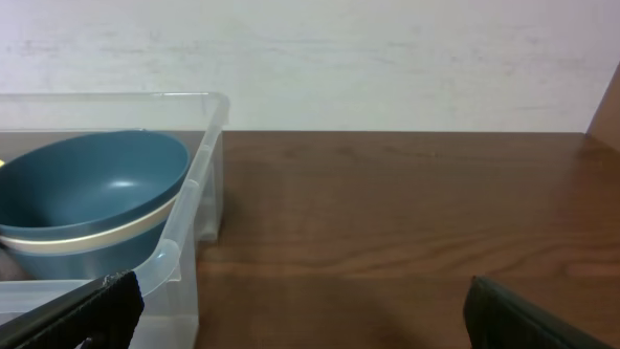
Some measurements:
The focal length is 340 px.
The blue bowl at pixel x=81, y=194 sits 0.341 m from the camera.
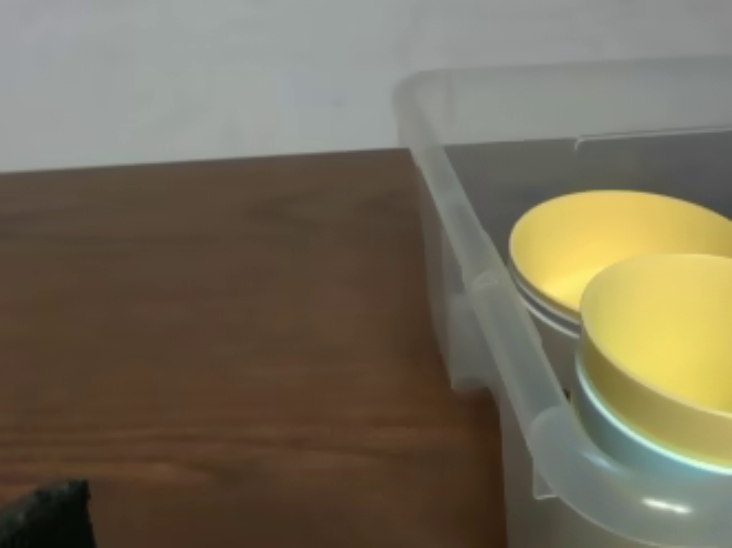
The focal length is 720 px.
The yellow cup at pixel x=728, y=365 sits 0.212 m from the camera.
